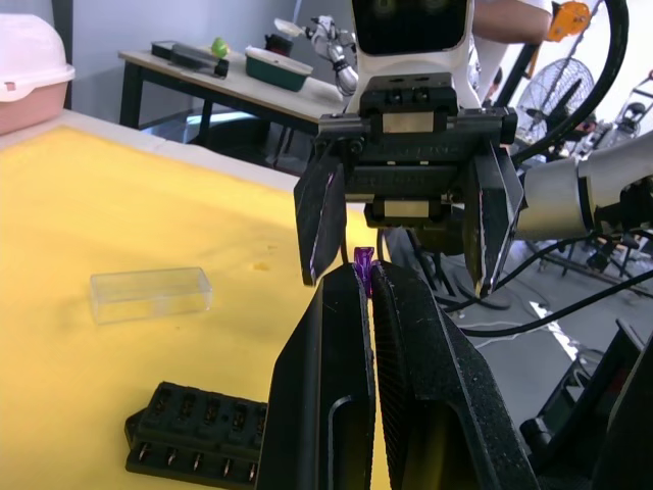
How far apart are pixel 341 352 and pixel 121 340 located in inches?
11.14

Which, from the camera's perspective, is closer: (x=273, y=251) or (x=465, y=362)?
(x=465, y=362)

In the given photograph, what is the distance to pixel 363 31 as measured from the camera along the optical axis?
6.10 inches

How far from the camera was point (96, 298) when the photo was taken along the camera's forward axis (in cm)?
30.3

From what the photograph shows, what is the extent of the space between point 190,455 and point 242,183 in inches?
18.34

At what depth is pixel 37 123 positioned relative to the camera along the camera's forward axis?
0.611 meters

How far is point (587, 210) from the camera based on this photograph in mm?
288

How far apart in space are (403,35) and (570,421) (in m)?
0.626

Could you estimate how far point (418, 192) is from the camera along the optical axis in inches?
6.82

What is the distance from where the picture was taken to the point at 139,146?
649 millimetres

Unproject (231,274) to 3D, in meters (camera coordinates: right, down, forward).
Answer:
(-0.096, 0.035, 0.407)

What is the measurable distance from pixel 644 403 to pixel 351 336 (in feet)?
0.991

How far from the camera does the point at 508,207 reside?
0.416ft

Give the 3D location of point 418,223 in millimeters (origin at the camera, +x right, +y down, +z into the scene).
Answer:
(43, -7, 185)

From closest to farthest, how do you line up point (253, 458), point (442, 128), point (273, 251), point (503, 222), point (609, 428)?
1. point (503, 222)
2. point (442, 128)
3. point (253, 458)
4. point (609, 428)
5. point (273, 251)

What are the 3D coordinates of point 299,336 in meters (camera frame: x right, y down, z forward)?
(-0.005, 0.017, 0.069)

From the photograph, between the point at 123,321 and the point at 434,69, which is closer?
the point at 434,69

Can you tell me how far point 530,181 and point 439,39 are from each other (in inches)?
7.76

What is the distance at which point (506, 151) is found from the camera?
0.153m

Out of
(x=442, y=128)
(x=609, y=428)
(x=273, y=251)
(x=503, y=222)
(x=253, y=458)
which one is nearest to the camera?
(x=503, y=222)

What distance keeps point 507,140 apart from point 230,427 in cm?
20.8

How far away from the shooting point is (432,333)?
6.8 centimetres

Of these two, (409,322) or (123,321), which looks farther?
(123,321)
